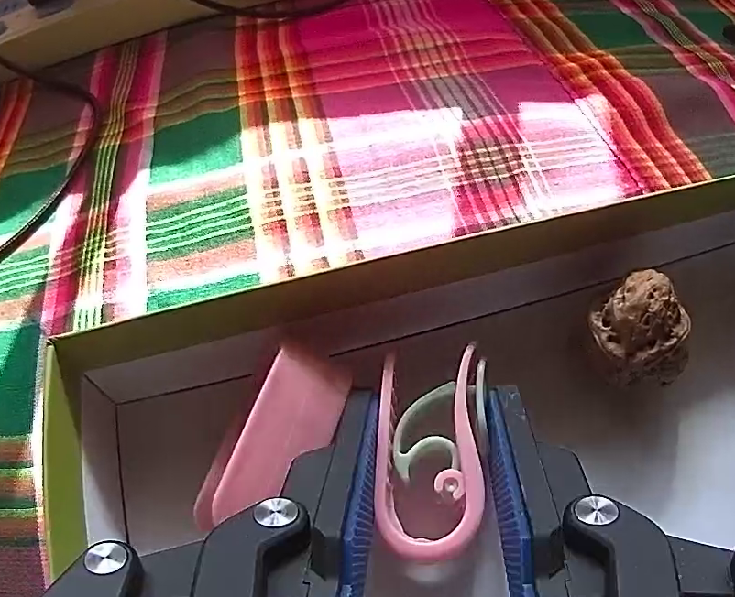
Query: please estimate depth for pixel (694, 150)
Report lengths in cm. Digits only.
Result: 18.0
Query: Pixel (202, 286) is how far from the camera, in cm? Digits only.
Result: 16.0
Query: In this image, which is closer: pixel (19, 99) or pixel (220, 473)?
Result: pixel (220, 473)
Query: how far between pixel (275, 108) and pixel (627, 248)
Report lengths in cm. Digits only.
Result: 13.4
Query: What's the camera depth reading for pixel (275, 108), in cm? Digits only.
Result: 20.0
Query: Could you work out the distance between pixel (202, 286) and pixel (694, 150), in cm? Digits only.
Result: 17.8
